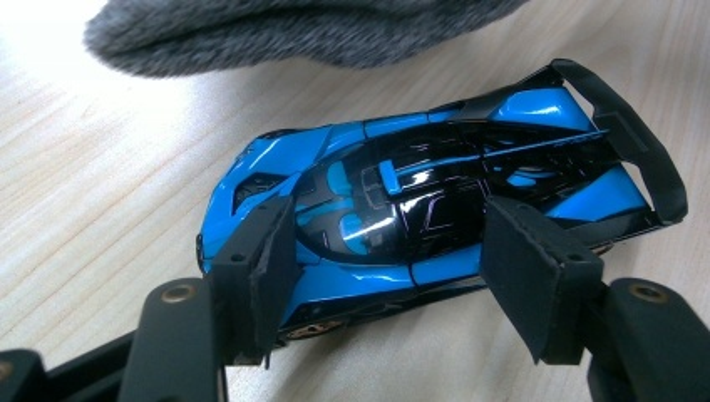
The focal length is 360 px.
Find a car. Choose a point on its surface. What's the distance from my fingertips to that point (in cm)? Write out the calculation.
Where the fingertips would meet: at (386, 225), depth ≈ 11.4 cm
Car: at (387, 180), depth ≈ 9.4 cm
Ahead = object depth − fingertip depth = 9.4 − 11.4 = -2.0 cm
Right of the fingertips ≈ -0.1 cm
Down from the fingertips ≈ -1.3 cm
Straight-line distance = √(ahead² + right² + down²) = √((-2.0)² + (-0.1)² + (-1.3)²) = 2.4 cm
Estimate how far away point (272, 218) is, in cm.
8.2
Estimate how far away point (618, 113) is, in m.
0.107
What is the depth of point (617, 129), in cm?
10.5
